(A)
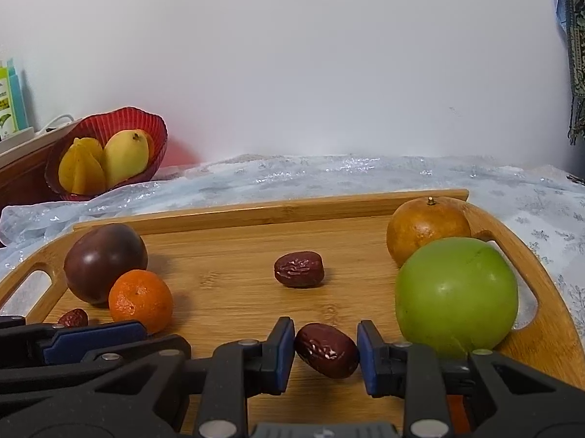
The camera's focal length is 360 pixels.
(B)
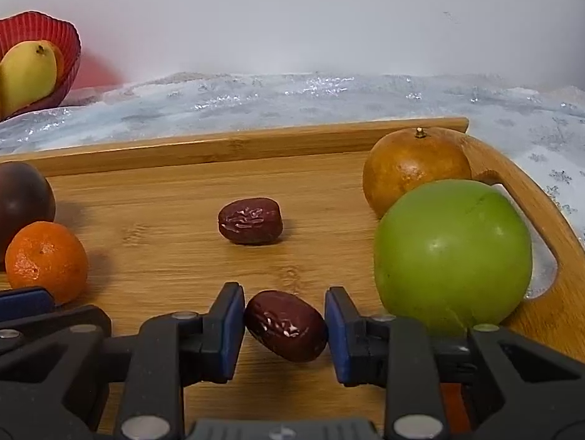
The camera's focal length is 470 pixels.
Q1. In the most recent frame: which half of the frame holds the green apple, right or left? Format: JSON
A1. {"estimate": "right"}

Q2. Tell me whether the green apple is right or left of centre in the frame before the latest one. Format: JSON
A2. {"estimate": "right"}

